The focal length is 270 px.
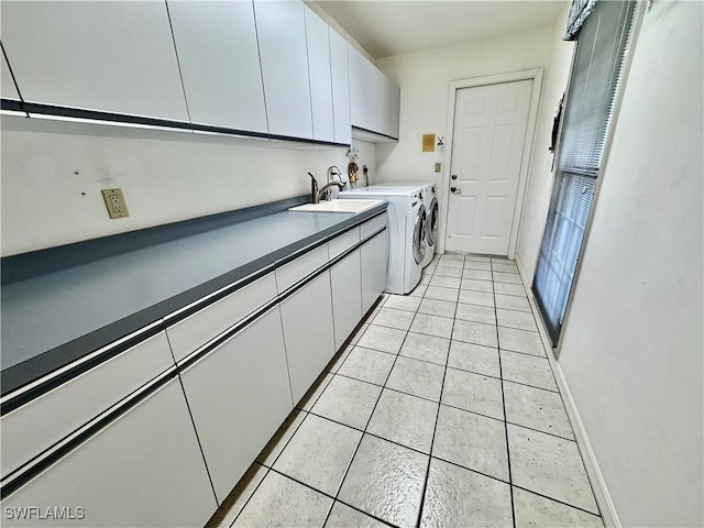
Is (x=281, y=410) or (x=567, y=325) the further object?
(x=567, y=325)

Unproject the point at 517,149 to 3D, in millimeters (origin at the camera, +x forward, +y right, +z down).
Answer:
(3195, 1929, -1339)

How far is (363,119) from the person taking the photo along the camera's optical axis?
2484 mm

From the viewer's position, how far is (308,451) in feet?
4.14

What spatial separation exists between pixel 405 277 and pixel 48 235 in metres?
2.31

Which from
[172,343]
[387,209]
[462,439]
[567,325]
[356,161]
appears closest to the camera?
[172,343]

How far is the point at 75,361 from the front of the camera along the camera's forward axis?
1.83ft

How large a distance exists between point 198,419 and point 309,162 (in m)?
1.98

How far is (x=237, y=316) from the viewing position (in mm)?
949

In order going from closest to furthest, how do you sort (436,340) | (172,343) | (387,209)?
(172,343), (436,340), (387,209)

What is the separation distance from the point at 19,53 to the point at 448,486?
190cm

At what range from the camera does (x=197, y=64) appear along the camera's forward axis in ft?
3.46

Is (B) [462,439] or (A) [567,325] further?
(A) [567,325]

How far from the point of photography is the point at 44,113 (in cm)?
73

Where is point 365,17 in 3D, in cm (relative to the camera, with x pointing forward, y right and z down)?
(246, 12, -221)

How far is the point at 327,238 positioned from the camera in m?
1.47

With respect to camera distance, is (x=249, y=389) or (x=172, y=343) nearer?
(x=172, y=343)

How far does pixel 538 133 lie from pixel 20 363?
399 cm

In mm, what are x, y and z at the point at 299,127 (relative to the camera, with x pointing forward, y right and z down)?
(1643, -313, -820)

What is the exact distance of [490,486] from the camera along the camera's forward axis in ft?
3.61

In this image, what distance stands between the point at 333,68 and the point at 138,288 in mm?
1945

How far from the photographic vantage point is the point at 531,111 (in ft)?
9.93

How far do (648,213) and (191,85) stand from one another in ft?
5.55
